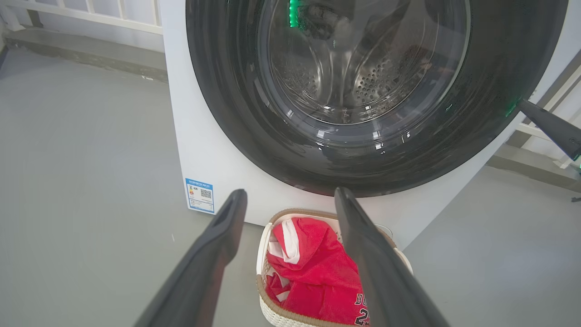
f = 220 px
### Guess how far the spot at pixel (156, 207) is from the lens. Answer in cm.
Around 64.1 centimetres

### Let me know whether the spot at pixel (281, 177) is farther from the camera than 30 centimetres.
Yes

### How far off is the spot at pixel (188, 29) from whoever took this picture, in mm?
Around 313 millimetres

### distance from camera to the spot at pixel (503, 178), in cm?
Around 121.4 centimetres

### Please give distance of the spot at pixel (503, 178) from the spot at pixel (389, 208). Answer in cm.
Around 119.8 centimetres

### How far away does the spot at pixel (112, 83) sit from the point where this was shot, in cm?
Around 111.6 centimetres

